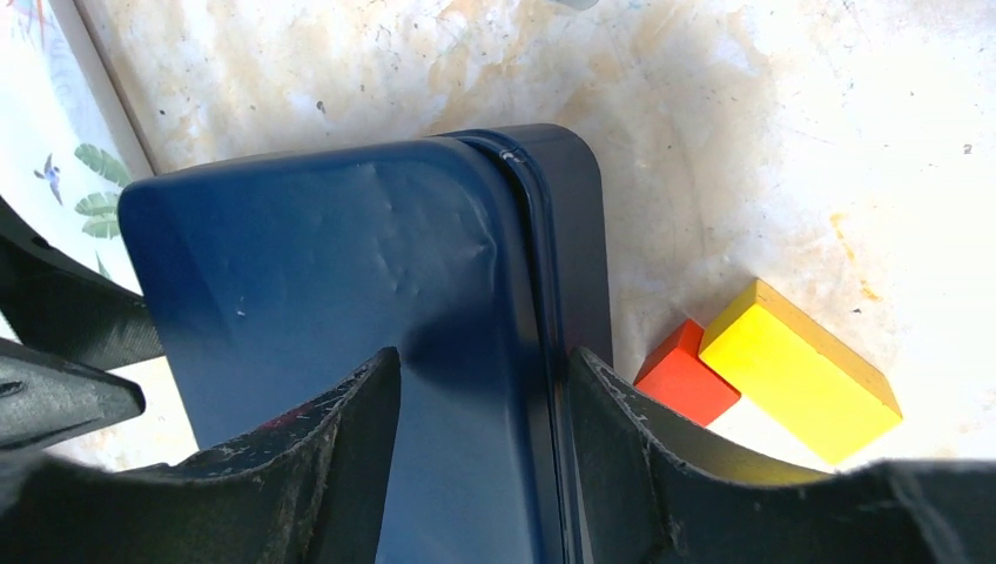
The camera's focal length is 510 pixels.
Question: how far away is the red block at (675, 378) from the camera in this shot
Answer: ~164 mm

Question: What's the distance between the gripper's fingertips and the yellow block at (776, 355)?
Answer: ~85 mm

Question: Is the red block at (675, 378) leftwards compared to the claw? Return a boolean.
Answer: false

